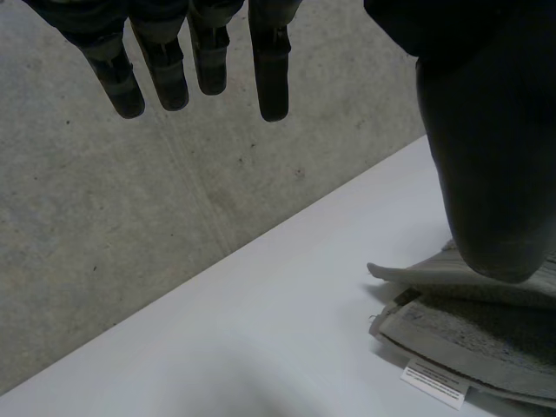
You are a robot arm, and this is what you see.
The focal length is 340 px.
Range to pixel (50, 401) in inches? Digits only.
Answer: 16.7
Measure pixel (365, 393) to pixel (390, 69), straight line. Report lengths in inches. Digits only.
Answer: 31.2
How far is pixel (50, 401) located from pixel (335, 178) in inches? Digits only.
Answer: 24.9
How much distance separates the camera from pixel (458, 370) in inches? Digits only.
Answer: 9.1
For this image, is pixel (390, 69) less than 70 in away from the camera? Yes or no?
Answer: Yes.
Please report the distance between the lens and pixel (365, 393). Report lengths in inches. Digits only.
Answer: 10.3
